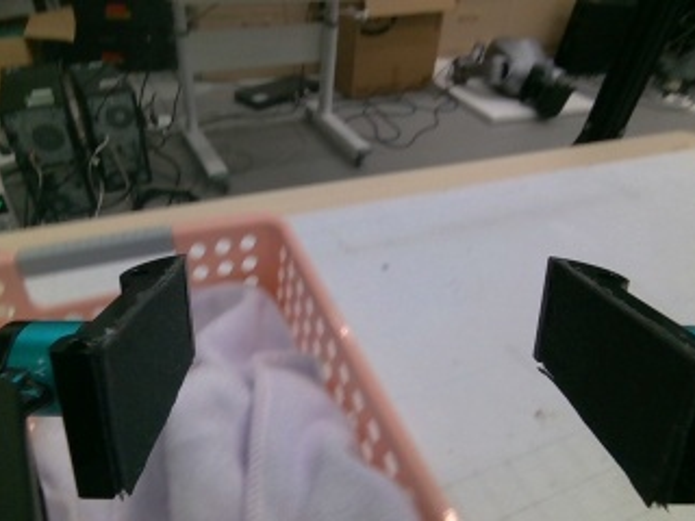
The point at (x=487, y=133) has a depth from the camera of 7.3ft.
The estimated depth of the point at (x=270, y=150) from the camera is 6.2ft.
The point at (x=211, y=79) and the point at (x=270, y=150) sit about 2.5ft from each other.
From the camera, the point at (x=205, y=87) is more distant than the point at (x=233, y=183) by 2.2ft.
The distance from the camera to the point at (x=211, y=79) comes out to 7.7ft.
